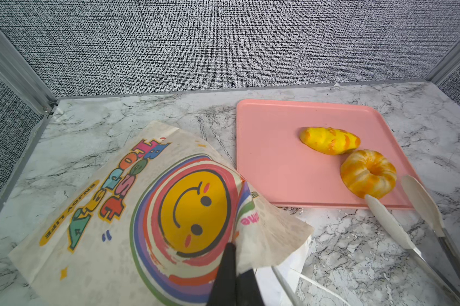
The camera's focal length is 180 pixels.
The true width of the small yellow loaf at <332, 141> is 5.3 centimetres.
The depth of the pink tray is 37.3 centimetres.
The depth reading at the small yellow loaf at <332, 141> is 38.1 centimetres.
